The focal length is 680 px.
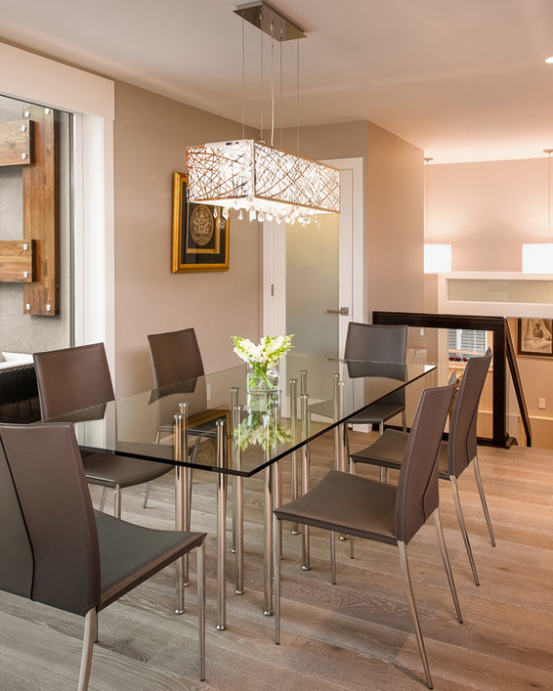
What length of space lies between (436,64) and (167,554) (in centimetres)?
296

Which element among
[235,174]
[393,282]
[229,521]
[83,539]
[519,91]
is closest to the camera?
[83,539]

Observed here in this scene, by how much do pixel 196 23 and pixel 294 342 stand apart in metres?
2.87

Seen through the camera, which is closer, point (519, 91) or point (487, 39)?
point (487, 39)

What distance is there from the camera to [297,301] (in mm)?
5416

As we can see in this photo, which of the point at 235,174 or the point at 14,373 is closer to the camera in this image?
the point at 235,174

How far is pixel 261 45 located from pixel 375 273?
7.68 ft

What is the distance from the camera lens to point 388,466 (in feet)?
9.38

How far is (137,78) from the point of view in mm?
3989

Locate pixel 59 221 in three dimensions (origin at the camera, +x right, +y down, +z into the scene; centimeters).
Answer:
(-122, -70, 384)

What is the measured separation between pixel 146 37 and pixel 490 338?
10.0 feet

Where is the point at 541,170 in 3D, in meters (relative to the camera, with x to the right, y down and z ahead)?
(2.65, -1.75, 6.68)

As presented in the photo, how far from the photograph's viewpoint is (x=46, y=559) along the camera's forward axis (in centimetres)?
173

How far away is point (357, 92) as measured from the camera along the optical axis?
424 cm

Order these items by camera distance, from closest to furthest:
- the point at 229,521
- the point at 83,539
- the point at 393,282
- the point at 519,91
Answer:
the point at 83,539 < the point at 229,521 < the point at 519,91 < the point at 393,282

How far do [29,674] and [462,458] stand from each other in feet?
5.80

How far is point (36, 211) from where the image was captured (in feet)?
12.2

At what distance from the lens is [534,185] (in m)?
6.73

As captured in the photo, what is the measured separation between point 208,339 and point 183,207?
3.24ft

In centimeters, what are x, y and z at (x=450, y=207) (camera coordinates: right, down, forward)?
(187, -147, 718)

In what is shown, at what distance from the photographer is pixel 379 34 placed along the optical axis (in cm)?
319

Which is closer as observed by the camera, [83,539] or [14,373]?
[83,539]

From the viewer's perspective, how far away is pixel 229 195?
291 centimetres
